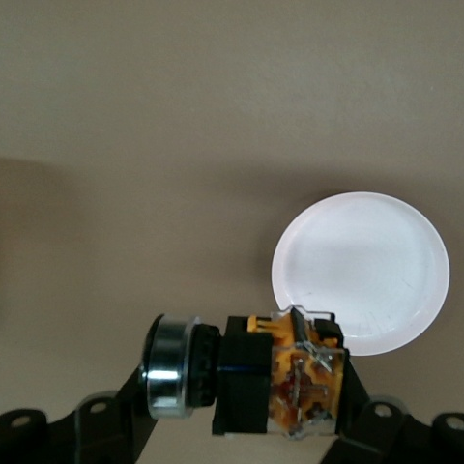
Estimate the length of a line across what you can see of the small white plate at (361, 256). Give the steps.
Real span ≈ 18.0 cm
Edges: (291, 223), (436, 314)
Apparent span = √((436 − 291)² + (314 − 223)²) = 171 px
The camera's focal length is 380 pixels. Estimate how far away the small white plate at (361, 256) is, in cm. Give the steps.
Distance from the camera = focal length × real span ÷ apparent span = 380 × 18.0 ÷ 171 = 40.0 cm
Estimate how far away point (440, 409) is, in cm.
43.2
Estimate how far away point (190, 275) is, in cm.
43.8
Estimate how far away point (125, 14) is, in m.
0.378
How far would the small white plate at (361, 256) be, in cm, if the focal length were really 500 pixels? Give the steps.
Distance from the camera = focal length × real span ÷ apparent span = 500 × 18.0 ÷ 171 = 52.6 cm
